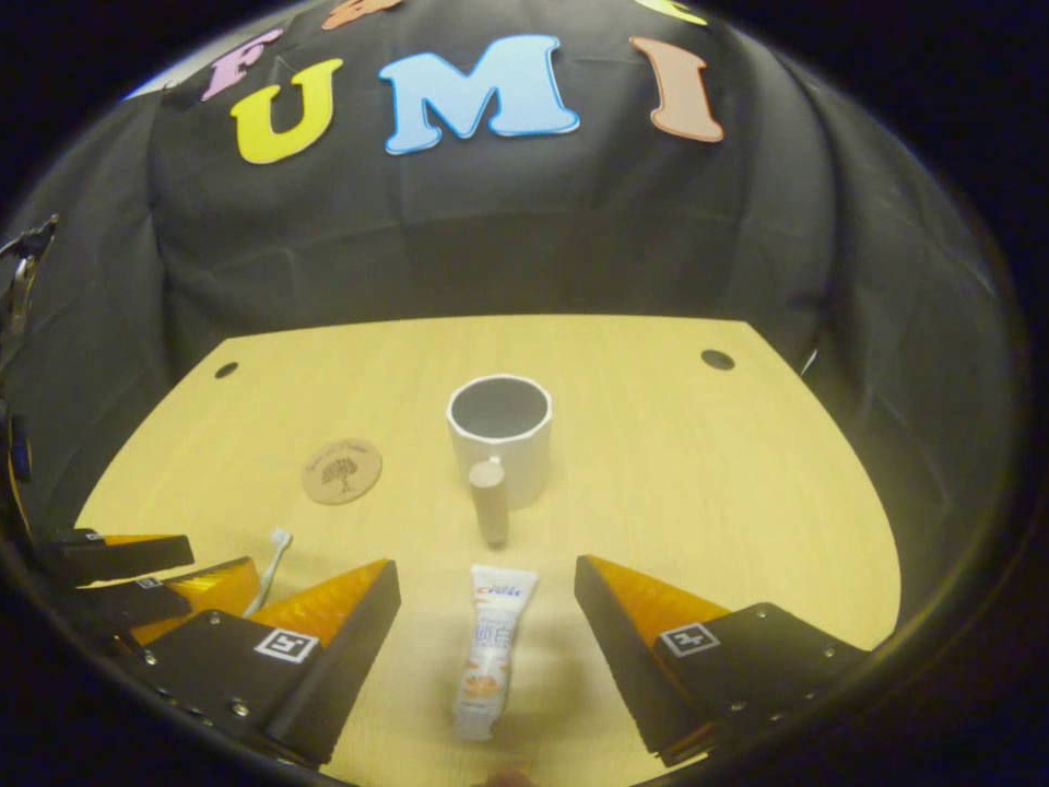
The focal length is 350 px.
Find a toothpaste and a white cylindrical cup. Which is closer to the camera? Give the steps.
Toothpaste: pixel (504, 586), depth ≈ 21.8 cm
White cylindrical cup: pixel (499, 402), depth ≈ 28.9 cm
Compare the depths: 21.8 < 28.9
Answer: toothpaste
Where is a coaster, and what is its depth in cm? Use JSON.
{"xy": [339, 471], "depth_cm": 32.5}
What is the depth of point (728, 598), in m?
0.181
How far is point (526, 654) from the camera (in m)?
0.180
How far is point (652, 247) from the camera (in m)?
0.524
